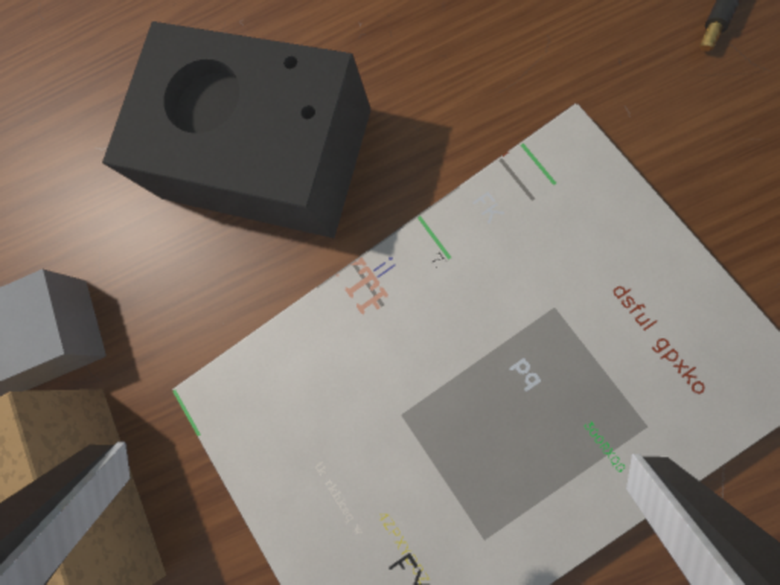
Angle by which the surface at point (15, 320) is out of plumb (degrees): 90 deg
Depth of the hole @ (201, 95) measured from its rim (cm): 0.9 cm
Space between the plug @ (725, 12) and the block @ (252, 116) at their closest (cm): 14.1 cm
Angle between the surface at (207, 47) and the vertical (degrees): 90 deg
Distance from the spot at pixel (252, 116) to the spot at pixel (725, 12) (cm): 19.7 cm
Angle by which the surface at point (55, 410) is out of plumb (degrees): 0 deg
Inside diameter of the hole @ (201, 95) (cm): 3.1 cm
